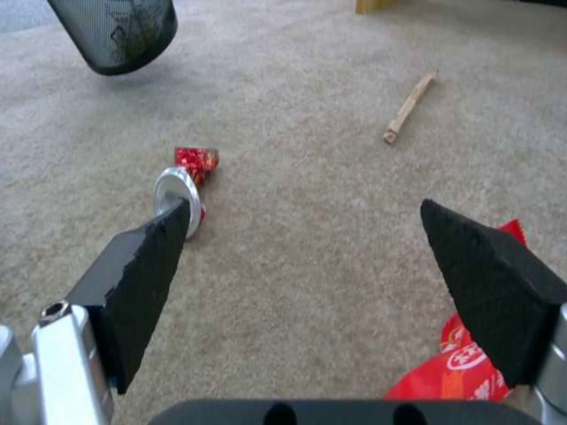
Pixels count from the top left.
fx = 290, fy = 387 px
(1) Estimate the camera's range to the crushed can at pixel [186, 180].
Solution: About 11.0 inches
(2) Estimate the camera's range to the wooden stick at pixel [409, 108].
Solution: About 19.0 inches
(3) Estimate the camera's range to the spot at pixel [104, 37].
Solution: About 18.8 inches
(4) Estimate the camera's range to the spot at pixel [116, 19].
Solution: About 18.6 inches
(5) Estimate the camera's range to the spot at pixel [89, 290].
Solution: About 2.9 inches
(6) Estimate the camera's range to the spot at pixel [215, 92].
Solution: About 21.0 inches
